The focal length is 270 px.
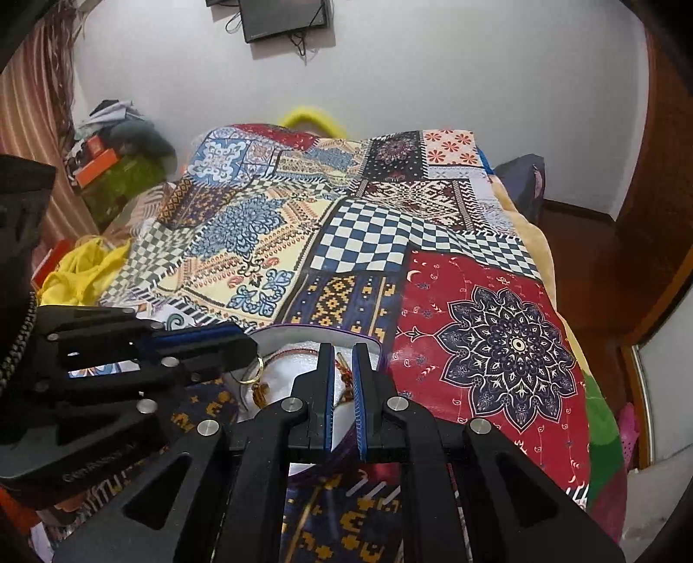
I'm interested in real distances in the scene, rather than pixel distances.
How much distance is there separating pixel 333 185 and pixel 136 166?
1473 millimetres

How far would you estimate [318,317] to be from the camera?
208 mm

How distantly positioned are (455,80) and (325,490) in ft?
4.627

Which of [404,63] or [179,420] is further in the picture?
[404,63]

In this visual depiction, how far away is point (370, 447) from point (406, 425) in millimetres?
12

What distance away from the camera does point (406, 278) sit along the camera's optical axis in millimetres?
214

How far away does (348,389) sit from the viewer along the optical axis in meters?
0.138

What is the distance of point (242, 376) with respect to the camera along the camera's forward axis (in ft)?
0.505

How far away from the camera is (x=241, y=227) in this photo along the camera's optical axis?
0.296 m

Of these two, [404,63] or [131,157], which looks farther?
[131,157]

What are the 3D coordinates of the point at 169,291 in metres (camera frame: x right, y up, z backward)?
(-0.181, -0.005, -0.248)

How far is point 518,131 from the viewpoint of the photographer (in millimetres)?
960

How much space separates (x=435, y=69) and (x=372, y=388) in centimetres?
134.4

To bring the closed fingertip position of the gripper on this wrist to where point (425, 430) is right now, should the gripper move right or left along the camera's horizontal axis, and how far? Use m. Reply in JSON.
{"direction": "right", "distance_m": 0.024}

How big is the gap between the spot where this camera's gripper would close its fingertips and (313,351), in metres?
0.039

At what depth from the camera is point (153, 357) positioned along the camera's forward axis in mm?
96

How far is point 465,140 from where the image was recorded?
516mm

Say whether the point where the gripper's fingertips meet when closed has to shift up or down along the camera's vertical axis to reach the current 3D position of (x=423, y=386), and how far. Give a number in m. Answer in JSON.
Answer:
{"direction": "down", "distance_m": 0.025}

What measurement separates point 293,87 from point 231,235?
1.169 metres

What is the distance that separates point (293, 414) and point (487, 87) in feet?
4.701

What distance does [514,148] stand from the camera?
1037mm

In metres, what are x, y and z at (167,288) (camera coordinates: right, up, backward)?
(-0.188, -0.003, -0.254)

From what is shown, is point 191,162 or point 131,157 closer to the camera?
point 191,162

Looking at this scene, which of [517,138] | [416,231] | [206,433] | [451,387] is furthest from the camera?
[517,138]

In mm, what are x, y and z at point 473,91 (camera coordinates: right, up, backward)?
(637, 913, -884)

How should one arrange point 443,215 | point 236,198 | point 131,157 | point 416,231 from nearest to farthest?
point 416,231
point 443,215
point 236,198
point 131,157

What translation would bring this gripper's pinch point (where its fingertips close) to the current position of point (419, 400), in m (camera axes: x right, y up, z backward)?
(0.047, -0.032, -0.015)
